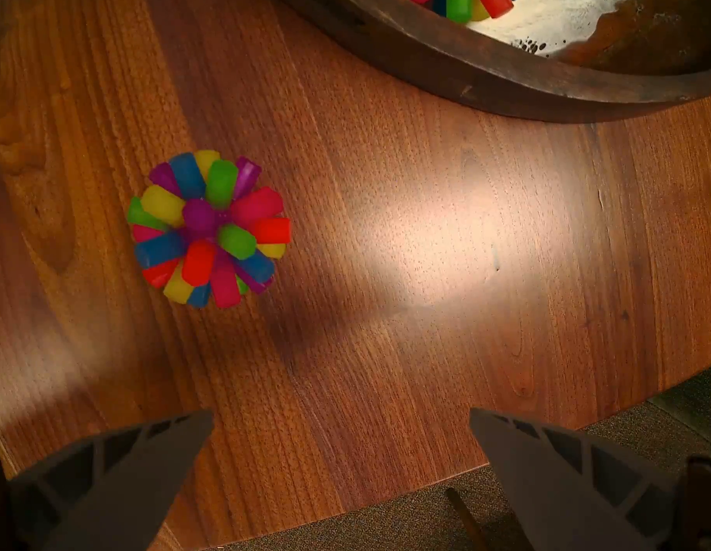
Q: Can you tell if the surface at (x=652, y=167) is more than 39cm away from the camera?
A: No
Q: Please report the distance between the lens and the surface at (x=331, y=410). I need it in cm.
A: 23.0
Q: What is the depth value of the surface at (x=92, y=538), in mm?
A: 56
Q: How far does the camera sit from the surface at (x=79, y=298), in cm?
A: 21.3
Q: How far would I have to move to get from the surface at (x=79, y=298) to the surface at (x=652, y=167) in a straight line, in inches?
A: 14.4
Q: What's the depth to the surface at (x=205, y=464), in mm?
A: 230
